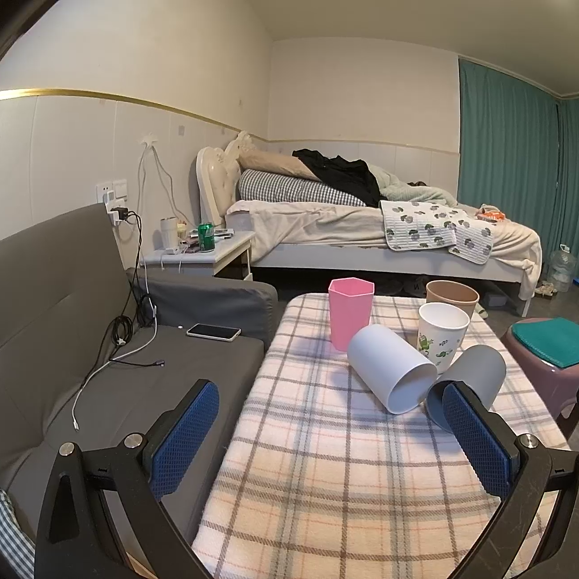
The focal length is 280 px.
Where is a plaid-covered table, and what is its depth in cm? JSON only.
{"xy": [340, 468], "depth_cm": 22.7}
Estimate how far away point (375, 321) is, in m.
0.49
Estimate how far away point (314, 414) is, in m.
0.29
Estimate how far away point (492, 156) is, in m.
2.44
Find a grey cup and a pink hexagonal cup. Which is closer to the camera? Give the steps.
Grey cup: pixel (478, 372), depth ≈ 25.3 cm
Pink hexagonal cup: pixel (350, 311), depth ≈ 37.1 cm
Depths: 25.3 < 37.1
Answer: grey cup
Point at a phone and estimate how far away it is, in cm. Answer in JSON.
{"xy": [214, 332], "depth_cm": 77.5}
